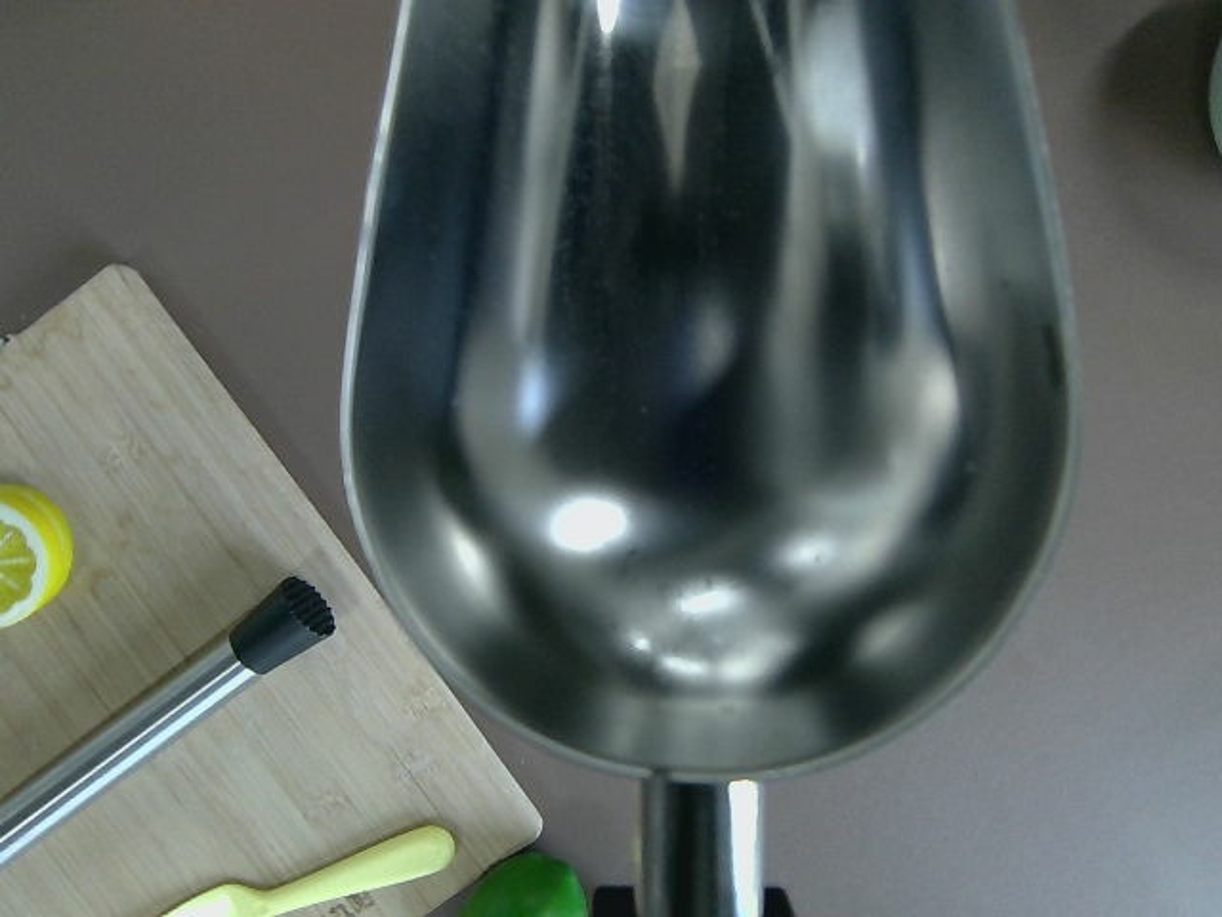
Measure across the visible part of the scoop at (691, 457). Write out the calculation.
Real span: about 16.2 cm
Edges: (344, 457), (1070, 457)
Span in pixels = 1070 - 344 = 726 px
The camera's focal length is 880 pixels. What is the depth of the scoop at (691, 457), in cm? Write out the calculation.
Depth = focal length * real span / span in pixels = 880 * 16.2 / 726 = 19.6 cm
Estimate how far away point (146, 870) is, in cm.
41.3
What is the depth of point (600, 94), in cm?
19.1
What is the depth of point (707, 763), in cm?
16.2
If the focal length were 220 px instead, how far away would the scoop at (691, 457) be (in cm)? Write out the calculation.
Depth = focal length * real span / span in pixels = 220 * 16.2 / 726 = 4.9 cm
